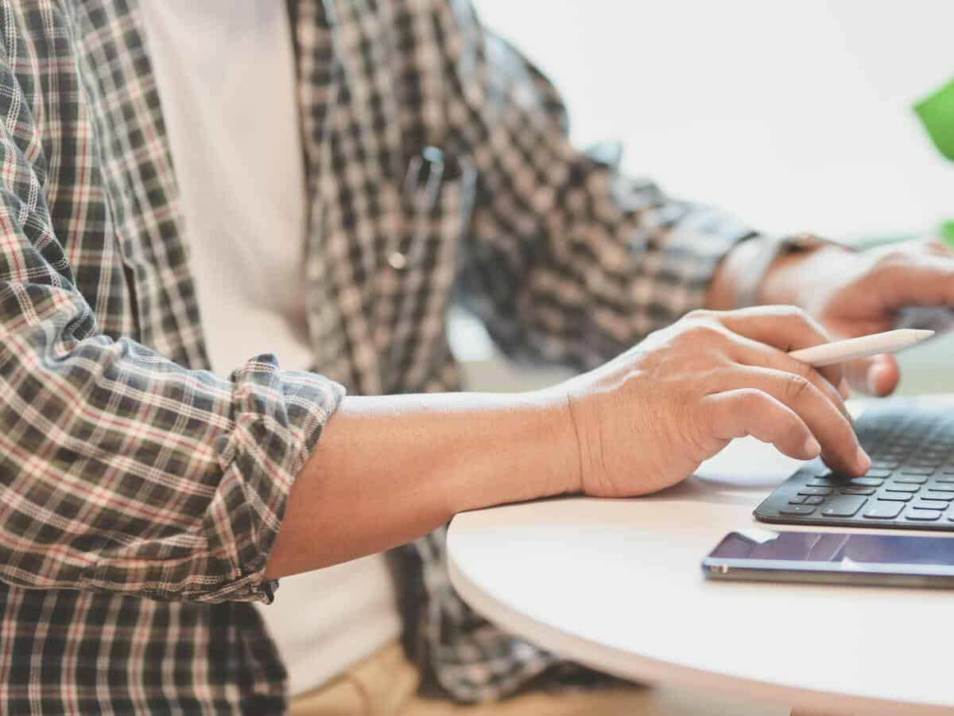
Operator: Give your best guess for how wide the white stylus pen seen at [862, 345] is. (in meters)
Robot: about 0.009 meters
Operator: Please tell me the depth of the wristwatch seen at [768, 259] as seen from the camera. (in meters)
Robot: about 1.050 meters
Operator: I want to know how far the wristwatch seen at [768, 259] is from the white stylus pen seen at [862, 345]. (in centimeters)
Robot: about 26.8 centimeters
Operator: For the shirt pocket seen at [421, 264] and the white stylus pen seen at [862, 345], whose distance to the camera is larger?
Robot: the shirt pocket
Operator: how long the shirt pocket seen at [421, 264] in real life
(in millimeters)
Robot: about 163 millimeters
